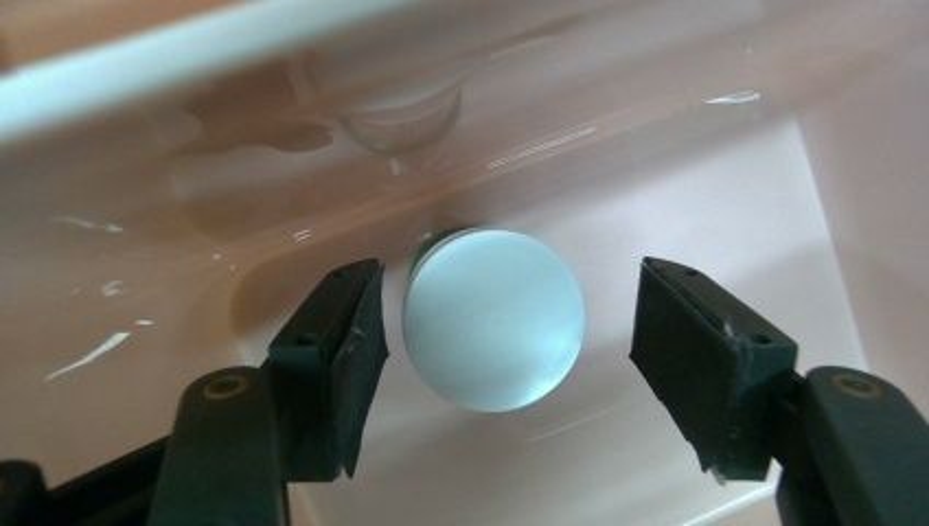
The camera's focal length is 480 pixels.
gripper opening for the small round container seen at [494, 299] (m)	0.039
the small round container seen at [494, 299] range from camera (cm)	10.2
